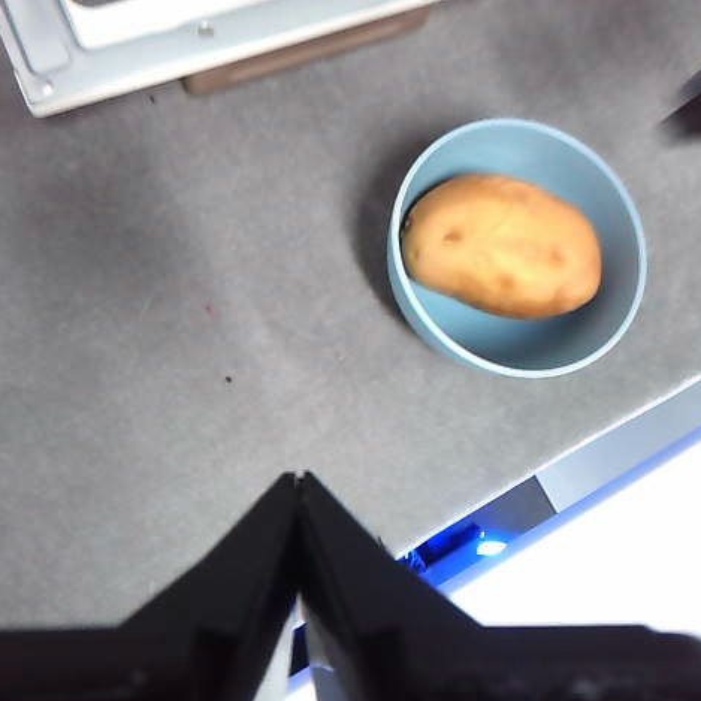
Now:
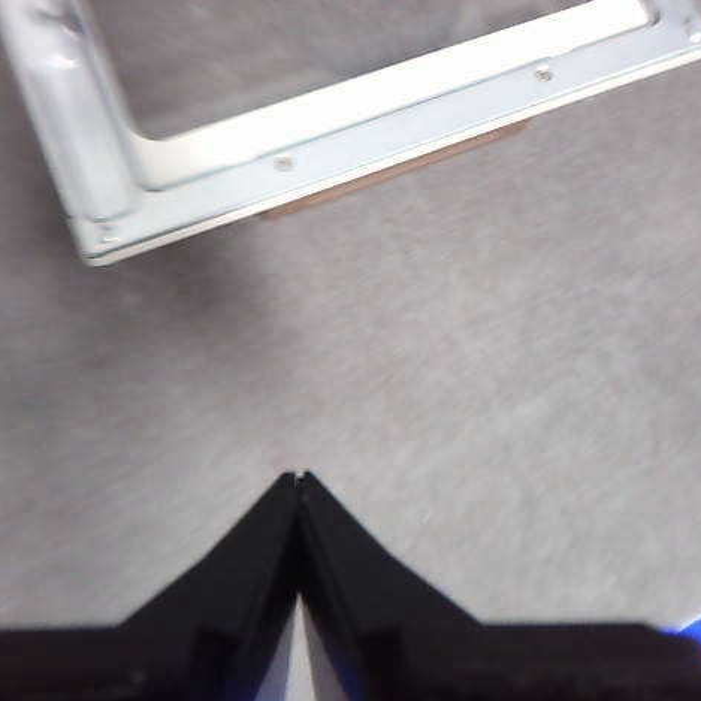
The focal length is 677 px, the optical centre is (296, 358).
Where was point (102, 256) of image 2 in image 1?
[42, 104]
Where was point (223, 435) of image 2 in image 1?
[157, 285]
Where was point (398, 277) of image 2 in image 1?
[314, 152]
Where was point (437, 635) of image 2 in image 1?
on the gripper
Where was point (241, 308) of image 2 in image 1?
[173, 175]
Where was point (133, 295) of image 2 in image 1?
[74, 160]
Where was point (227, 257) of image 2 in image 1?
[160, 130]
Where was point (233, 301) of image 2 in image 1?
[166, 168]
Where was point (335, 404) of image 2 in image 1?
[258, 260]
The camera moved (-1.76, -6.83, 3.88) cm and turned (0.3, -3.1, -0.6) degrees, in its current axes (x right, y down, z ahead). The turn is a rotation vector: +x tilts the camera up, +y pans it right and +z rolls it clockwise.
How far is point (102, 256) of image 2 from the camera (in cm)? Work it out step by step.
Same point in image 1: (42, 104)
Lens distortion: small
Without the rotation = (42, 104) rotated by (-0.3, 3.1, 0.6) degrees = (86, 110)
Disparity in y = 110 - 256 = -146 px
Pixels from centre = 110 - 358 = -248 px
Depth = (focal length × move down - pixels from centre × move ahead) / disparity = (677 × (-6.83) - (-248) × 3.88) / (-146) = (-4623.91 - (-962.24)) / (-146) = -3661.67 / (-146) = 25.1 cm
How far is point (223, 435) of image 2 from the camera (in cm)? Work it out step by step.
Same point in image 1: (157, 285)
Lens distortion: small
Without the rotation = (157, 285) rotated by (-0.3, 3.1, 0.6) degrees = (196, 288)
Disparity in y = 288 - 435 = -147 px
Pixels from centre = 288 - 358 = -70 px
Depth = (focal length × move down - pixels from centre × move ahead) / disparity = (677 × (-6.83) - (-70) × 3.88) / (-147) = (-4623.91 - (-271.6)) / (-147) = -4352.31 / (-147) = 29.6 cm
